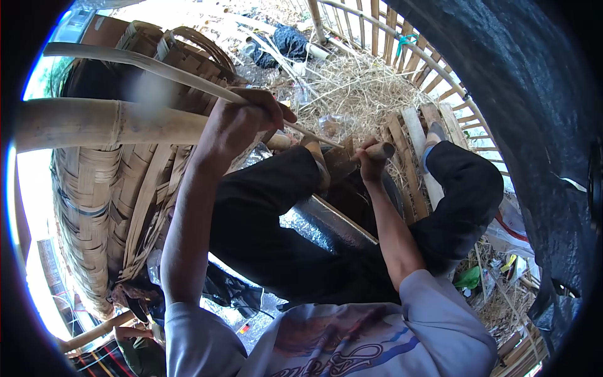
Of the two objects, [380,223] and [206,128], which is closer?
[206,128]

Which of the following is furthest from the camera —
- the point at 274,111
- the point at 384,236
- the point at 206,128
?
the point at 384,236

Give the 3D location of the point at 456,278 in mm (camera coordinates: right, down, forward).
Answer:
(973, 613, 871)

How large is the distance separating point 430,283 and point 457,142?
0.745 meters

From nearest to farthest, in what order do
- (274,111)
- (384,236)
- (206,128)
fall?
(206,128), (274,111), (384,236)

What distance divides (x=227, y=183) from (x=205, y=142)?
0.127 metres

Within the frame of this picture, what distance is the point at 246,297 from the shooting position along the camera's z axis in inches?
24.02

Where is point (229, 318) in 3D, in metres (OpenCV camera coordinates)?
(-0.362, 0.610, 0.674)

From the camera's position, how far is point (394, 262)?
1.149 ft

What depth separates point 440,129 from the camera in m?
0.657

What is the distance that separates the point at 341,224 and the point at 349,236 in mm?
42

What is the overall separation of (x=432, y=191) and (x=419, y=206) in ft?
0.311

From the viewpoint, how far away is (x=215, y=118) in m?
0.172

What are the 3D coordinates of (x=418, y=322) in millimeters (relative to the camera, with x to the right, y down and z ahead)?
(173, 216, 209)

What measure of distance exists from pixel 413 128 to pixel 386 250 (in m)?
0.581

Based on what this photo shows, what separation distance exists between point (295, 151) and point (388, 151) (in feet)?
0.817

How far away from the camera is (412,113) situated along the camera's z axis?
0.719 meters

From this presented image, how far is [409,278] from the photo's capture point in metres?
0.292

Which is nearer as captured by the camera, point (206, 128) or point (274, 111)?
point (206, 128)

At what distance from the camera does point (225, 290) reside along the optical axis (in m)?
0.642

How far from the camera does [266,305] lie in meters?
0.625

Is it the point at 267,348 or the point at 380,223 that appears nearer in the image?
the point at 267,348

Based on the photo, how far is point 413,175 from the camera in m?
0.730
